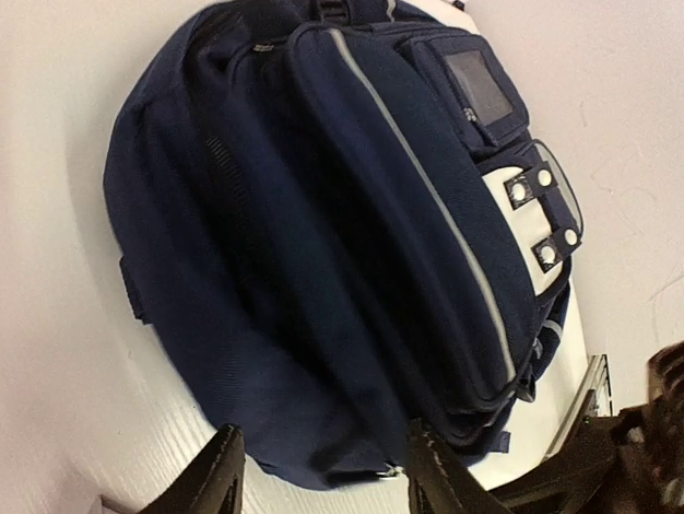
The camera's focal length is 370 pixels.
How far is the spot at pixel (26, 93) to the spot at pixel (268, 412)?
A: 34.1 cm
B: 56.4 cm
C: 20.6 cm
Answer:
C
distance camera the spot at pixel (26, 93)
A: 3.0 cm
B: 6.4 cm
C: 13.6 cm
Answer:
C
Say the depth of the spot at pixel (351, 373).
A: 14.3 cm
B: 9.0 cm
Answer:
A
